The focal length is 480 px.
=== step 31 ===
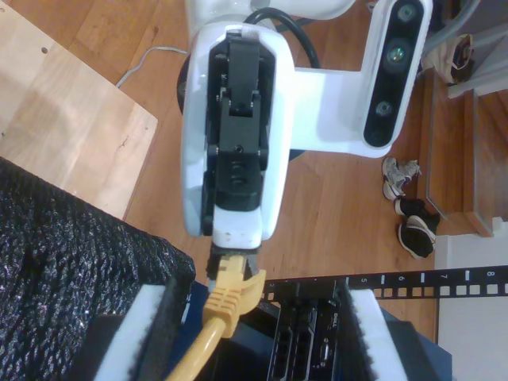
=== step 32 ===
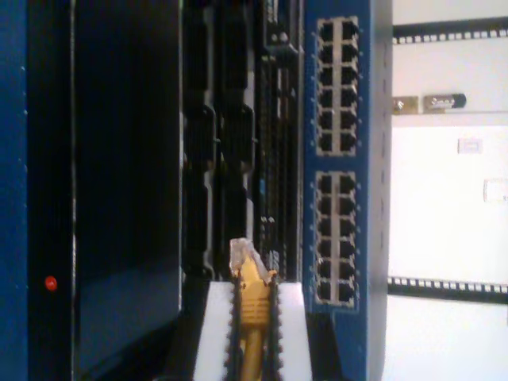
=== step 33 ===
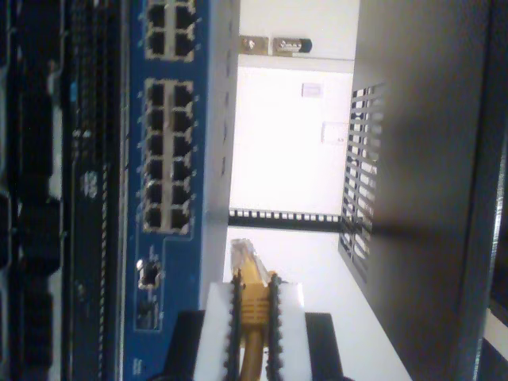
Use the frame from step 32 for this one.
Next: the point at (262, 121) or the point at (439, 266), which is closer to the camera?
the point at (262, 121)
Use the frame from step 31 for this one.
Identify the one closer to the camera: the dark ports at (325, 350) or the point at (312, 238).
the dark ports at (325, 350)
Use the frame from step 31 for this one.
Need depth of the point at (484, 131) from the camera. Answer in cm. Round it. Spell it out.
three hundred five centimetres
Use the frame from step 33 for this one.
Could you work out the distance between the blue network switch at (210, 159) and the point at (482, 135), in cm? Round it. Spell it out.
sixteen centimetres
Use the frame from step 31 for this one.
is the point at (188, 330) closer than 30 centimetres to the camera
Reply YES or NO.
NO
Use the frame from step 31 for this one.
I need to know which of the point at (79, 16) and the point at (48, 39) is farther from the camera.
the point at (79, 16)
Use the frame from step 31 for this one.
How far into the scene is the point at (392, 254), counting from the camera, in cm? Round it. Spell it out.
two hundred seventy-two centimetres
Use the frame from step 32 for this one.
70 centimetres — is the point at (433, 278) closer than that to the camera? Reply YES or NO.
NO
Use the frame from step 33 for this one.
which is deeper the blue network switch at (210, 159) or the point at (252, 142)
the point at (252, 142)
